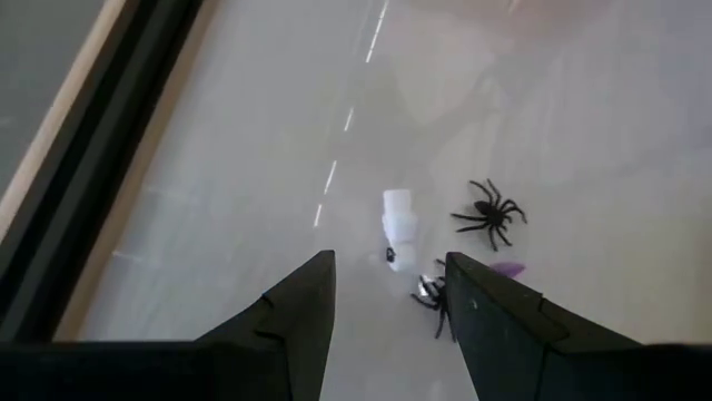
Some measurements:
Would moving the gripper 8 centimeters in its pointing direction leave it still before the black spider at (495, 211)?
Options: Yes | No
No
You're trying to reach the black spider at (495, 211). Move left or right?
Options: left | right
right
